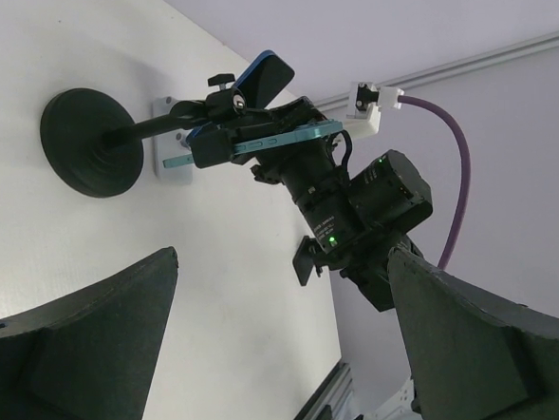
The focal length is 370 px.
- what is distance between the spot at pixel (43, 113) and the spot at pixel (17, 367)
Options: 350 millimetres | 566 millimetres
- 350 millimetres
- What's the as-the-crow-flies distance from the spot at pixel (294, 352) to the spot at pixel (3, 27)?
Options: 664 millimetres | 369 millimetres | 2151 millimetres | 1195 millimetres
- 664 millimetres
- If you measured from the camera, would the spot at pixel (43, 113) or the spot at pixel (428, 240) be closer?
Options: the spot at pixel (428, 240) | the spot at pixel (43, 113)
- the spot at pixel (43, 113)
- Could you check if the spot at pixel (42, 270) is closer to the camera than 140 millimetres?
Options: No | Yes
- No
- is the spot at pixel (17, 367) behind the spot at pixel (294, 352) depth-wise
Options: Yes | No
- No
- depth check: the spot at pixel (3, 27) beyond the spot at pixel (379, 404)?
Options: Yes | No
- No
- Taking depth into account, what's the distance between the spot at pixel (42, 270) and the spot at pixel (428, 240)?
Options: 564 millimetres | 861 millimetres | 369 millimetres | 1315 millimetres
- 861 millimetres
